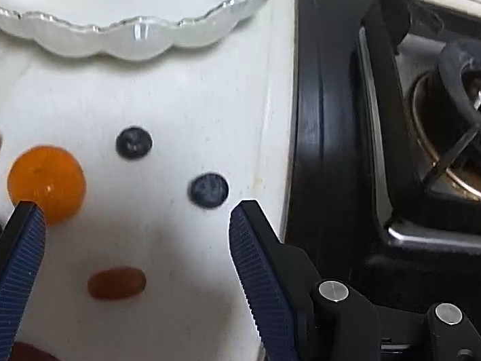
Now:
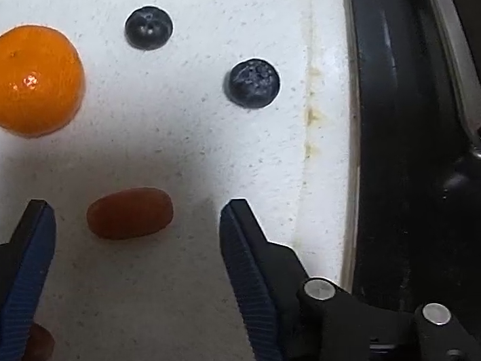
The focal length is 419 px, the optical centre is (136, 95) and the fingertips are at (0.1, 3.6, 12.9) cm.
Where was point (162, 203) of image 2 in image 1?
[140, 277]
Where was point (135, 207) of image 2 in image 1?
[121, 279]
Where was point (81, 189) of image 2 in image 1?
[83, 265]
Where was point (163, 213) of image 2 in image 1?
[141, 284]
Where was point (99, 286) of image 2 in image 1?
[95, 332]
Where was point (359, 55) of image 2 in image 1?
[295, 167]
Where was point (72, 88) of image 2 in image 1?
[77, 195]
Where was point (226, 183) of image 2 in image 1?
[184, 263]
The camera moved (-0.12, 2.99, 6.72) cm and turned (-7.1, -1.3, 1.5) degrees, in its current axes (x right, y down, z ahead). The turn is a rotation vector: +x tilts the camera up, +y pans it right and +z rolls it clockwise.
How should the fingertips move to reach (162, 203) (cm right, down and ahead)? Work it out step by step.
In image 1: (140, 277)
Lens distortion: too large to triangulate
Estimated depth: about 13.9 cm
Right of the camera = (x - centre x) * depth / focal length = (162 - 136) * 13.9 / 419 = 0.9 cm
Down from the camera = (y - centre y) * depth / focal length = (203 - 95) * 13.9 / 419 = 3.6 cm
Offset = (right, down, depth) - fingertips = (0.9, 3.6, 13.9) - (0.1, 3.6, 12.9) = (0.8, 0.0, 1.0) cm
Would the fingertips close on that exact spot? maybe
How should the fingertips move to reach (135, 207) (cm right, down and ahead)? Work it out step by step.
In image 1: (121, 279)
Lens distortion: too large to triangulate
Estimated depth: about 13.8 cm
Right of the camera = (x - centre x) * depth / focal length = (135 - 136) * 13.8 / 419 = 0.0 cm
Down from the camera = (y - centre y) * depth / focal length = (207 - 95) * 13.8 / 419 = 3.7 cm
Offset = (right, down, depth) - fingertips = (0.0, 3.7, 13.8) - (0.1, 3.6, 12.9) = (-0.1, 0.1, 0.9) cm
Would the fingertips close on that exact spot? maybe
